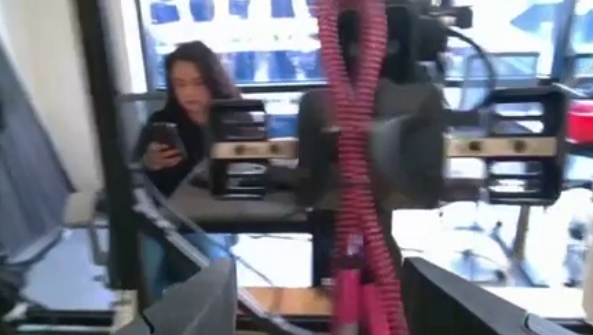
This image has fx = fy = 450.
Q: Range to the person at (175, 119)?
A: Around 1.61 m.
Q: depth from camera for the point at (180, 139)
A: Around 1.55 m.
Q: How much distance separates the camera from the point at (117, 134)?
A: Around 0.57 m.
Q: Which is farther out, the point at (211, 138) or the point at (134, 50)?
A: The point at (134, 50).
